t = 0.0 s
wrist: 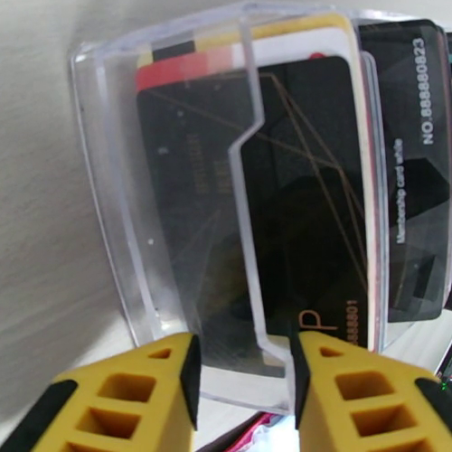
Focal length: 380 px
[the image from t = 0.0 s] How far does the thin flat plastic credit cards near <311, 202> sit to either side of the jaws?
Looks like 1.4 centimetres right.

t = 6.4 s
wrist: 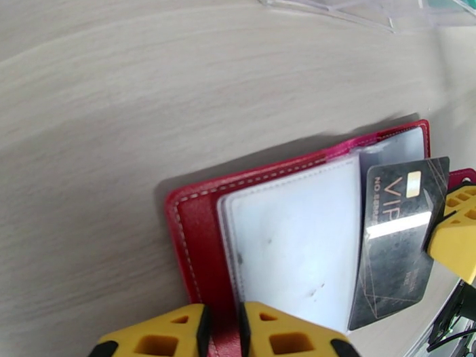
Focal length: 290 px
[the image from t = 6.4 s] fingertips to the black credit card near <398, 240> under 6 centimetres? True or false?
False

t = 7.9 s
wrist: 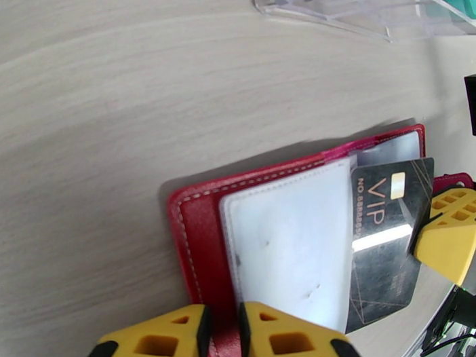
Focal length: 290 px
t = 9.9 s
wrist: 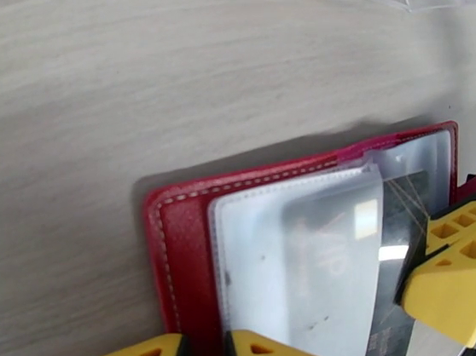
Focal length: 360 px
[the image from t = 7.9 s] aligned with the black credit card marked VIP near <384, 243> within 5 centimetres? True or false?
False

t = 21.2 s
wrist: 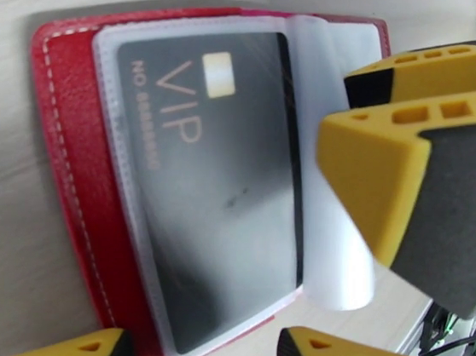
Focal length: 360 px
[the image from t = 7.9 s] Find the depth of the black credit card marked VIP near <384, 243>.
I'd say 10.9 centimetres.

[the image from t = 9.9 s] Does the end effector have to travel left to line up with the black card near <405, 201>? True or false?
False

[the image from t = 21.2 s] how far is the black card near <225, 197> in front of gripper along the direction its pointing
Roughly 2.9 centimetres ahead of the tips.

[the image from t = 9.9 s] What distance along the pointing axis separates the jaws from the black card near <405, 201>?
Approx. 3.0 centimetres.

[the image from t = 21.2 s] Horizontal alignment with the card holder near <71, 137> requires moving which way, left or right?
Confirmed: left.

